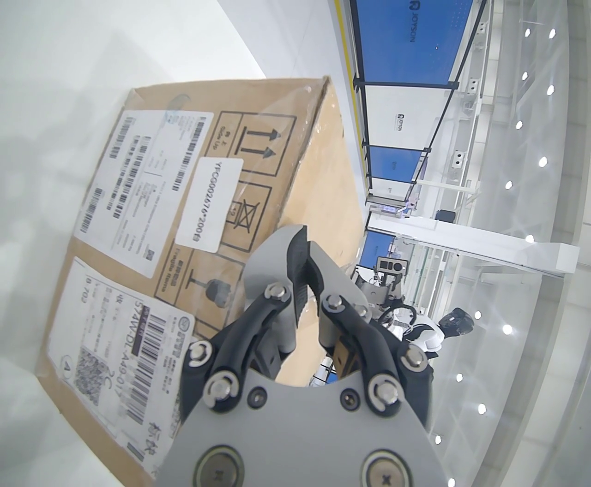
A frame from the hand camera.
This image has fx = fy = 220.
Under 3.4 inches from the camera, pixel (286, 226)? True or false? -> False.
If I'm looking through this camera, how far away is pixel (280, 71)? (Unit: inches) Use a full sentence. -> The distance from the camera to pixel (280, 71) is 51.2 inches.
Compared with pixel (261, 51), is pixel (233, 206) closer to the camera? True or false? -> True.
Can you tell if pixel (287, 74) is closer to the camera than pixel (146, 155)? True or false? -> False.
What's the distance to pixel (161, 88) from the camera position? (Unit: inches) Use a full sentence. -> In this image, the depth of pixel (161, 88) is roughly 5.7 inches.
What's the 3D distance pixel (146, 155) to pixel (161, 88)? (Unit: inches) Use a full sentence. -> Taking depth into account, pixel (146, 155) and pixel (161, 88) are 2.0 inches apart.
